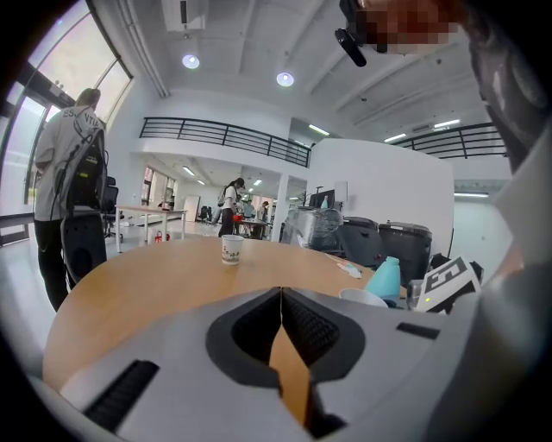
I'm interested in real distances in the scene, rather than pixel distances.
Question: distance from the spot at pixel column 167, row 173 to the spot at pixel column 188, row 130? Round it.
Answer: 2.5 m.

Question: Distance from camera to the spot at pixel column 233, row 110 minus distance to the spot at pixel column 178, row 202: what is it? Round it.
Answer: -1.9 m.

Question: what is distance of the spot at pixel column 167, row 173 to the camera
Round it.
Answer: 4.3 m.

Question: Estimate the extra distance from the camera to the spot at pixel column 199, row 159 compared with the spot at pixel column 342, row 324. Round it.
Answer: 3.6 m.

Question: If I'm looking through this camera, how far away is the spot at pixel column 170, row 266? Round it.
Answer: 0.3 m.

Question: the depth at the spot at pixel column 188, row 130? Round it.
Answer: 3.0 m.

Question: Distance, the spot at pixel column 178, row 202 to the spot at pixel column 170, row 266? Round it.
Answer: 6.6 m.

